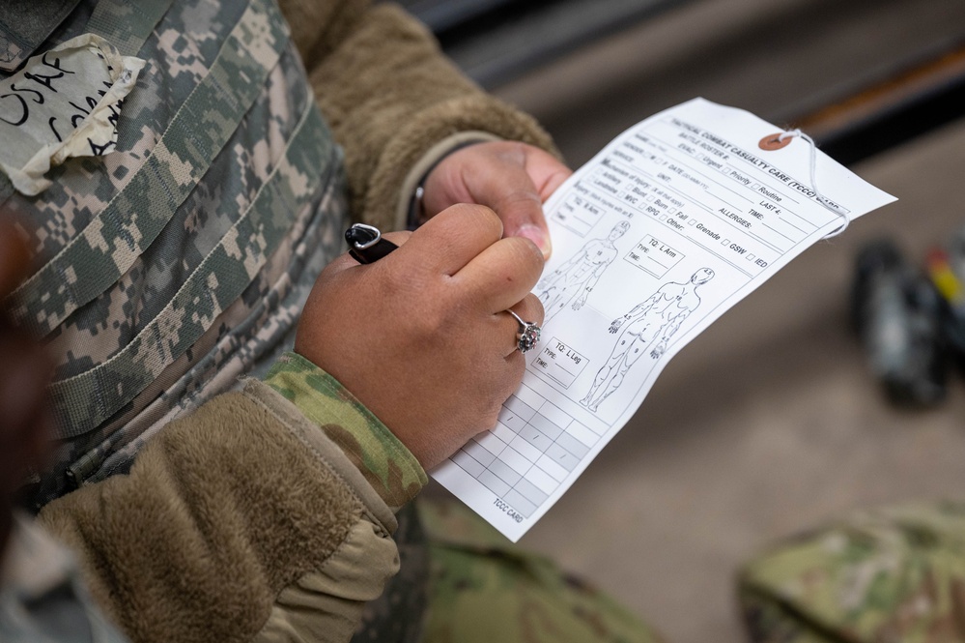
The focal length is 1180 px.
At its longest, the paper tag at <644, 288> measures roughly 19.9 centimetres.
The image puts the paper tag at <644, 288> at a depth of 48.3 centimetres.
